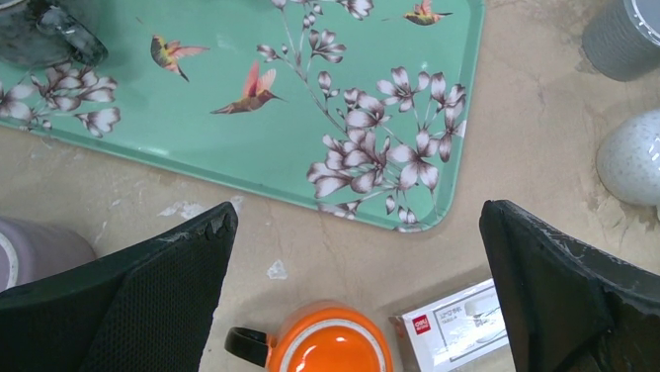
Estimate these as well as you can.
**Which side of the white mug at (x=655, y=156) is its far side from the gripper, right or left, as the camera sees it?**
right

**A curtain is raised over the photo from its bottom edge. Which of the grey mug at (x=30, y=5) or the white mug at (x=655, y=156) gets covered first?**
the white mug

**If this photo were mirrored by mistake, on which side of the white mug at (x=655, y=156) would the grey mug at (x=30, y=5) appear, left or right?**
right

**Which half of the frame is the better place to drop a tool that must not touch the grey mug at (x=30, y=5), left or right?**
right

